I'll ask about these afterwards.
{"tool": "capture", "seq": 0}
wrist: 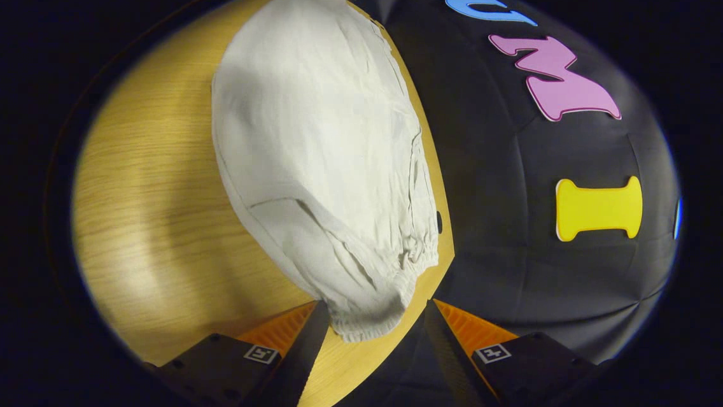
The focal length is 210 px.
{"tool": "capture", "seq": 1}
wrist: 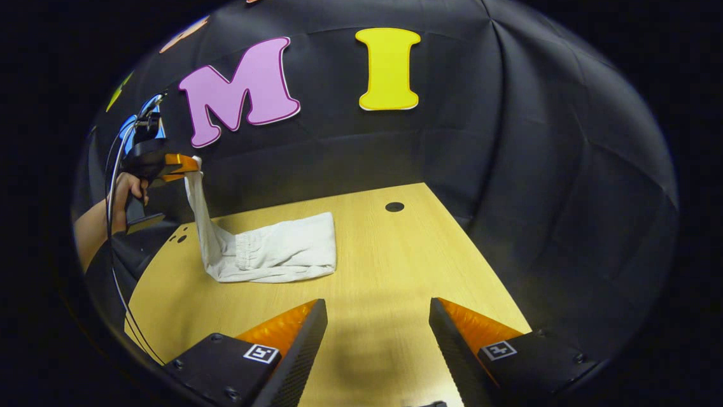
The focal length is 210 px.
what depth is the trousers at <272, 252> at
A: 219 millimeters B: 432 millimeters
B: 432 millimeters
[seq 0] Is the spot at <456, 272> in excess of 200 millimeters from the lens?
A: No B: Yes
B: Yes
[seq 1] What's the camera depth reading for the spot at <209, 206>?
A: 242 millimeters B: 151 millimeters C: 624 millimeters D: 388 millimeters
C: 624 millimeters
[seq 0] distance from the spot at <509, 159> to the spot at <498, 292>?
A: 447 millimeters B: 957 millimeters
A: 447 millimeters
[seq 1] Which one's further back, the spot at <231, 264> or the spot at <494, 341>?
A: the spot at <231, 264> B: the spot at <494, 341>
A: the spot at <231, 264>
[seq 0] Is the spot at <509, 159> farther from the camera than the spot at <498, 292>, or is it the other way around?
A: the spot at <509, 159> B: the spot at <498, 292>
B: the spot at <498, 292>
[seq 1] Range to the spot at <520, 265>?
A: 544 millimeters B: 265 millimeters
A: 544 millimeters
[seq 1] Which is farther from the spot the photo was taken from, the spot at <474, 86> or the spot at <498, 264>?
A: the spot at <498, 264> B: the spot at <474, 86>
A: the spot at <498, 264>
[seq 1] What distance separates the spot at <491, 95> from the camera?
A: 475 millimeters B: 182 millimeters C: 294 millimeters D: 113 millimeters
A: 475 millimeters
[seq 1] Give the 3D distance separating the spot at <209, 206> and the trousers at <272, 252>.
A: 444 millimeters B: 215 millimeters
A: 444 millimeters
